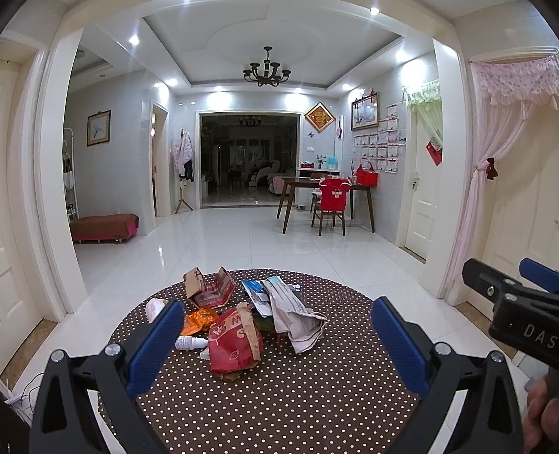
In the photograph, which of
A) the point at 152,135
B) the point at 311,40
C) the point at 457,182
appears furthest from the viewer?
the point at 152,135

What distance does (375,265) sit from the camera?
2.318 meters

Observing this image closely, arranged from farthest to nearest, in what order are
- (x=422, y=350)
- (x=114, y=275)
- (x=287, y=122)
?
(x=287, y=122)
(x=114, y=275)
(x=422, y=350)

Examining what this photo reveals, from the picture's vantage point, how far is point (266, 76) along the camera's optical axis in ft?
9.082

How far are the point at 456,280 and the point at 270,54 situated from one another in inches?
146.99

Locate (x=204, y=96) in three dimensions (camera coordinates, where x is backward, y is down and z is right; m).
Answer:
(-4.083, -2.761, -1.563)

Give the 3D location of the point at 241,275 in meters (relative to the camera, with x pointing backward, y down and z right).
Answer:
(-0.587, 0.127, -0.099)

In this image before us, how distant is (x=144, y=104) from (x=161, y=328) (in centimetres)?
378.2

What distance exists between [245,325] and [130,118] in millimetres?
3596

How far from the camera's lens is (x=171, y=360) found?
29.5cm

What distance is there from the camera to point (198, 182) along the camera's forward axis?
4.538 m

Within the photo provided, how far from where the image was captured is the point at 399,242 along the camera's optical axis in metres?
2.883

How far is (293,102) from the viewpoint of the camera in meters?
4.446

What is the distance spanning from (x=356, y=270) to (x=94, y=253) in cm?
325.5

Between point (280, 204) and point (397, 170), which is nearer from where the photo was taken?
point (397, 170)

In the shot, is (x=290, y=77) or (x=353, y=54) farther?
(x=290, y=77)

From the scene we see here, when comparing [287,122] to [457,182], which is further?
[287,122]

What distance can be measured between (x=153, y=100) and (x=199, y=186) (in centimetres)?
211.4

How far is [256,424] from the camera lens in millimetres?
205

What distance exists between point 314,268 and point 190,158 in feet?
11.217

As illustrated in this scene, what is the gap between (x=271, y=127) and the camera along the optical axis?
5227 mm

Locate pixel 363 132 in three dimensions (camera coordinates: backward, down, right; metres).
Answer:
(-3.621, -1.687, 1.486)

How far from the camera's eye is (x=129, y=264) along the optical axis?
2.133 metres
